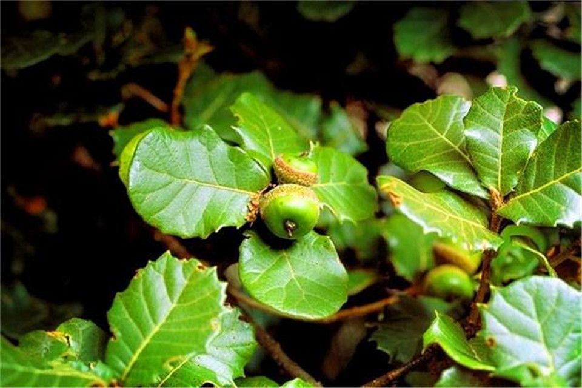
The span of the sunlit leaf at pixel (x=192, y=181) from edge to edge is 32 millimeters.
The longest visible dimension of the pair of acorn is 25 millimeters.
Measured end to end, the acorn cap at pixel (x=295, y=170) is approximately 14 millimeters.
